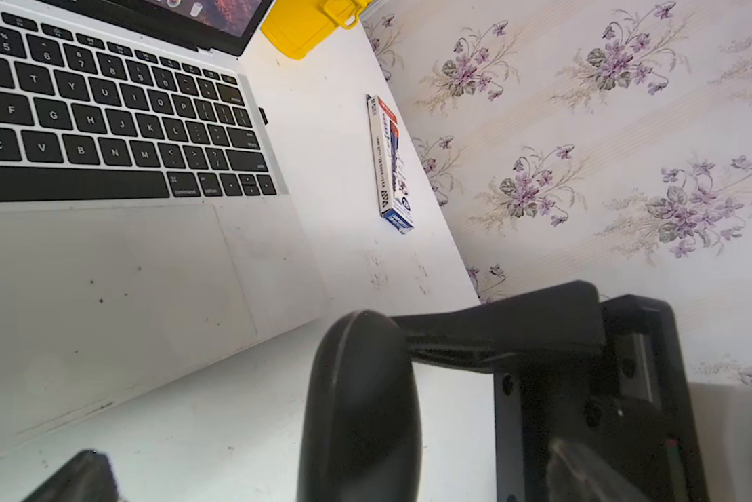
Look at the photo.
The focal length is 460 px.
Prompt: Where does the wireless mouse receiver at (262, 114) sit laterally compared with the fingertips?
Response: left 6.2 centimetres

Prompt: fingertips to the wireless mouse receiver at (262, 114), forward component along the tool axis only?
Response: 32.1 centimetres

